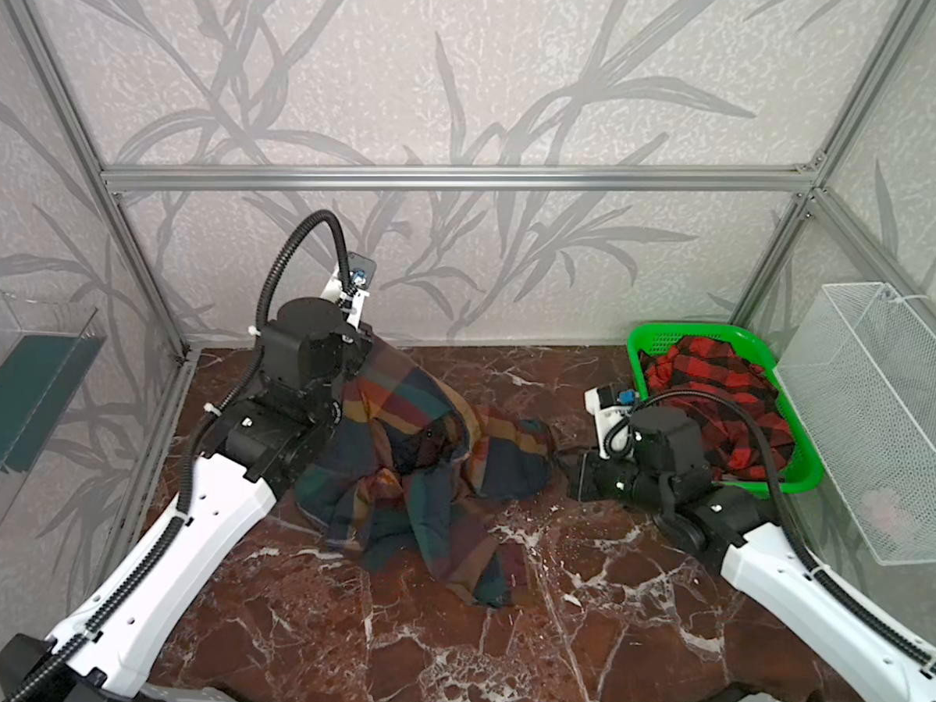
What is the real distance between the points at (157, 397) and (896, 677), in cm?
122.9
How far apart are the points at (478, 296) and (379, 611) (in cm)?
65.5
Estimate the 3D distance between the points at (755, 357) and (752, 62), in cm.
52.4
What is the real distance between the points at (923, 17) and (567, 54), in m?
0.467
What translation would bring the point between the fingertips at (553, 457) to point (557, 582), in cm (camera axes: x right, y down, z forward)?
2.9, 21.0, 10.4
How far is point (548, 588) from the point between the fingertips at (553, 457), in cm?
24.1
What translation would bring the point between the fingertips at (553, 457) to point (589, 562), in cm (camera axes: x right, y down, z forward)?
8.8, 18.7, 13.4
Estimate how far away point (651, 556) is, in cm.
94.3
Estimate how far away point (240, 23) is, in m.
0.813
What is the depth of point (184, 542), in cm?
44.5
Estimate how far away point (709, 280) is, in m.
1.180
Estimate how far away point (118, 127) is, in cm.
91.8
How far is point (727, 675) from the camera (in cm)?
82.8
